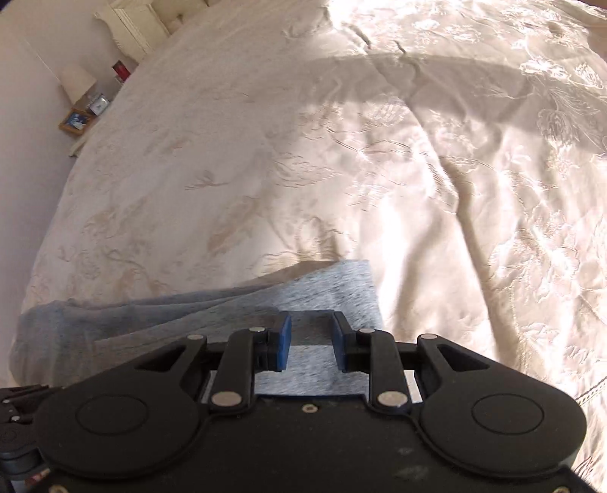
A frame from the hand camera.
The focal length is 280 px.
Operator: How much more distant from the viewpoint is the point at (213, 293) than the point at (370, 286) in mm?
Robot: Around 48 millimetres.
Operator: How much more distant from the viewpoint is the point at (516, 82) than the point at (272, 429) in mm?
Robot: Around 171 millimetres.
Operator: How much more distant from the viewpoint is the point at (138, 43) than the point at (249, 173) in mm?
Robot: Around 747 millimetres.
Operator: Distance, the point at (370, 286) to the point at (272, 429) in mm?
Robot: Around 130 millimetres.
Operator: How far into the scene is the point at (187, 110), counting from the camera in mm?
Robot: Around 424 millimetres.
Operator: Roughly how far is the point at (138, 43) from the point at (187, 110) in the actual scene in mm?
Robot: Around 1296 millimetres.
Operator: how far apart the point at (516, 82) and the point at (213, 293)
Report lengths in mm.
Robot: Around 390 millimetres.
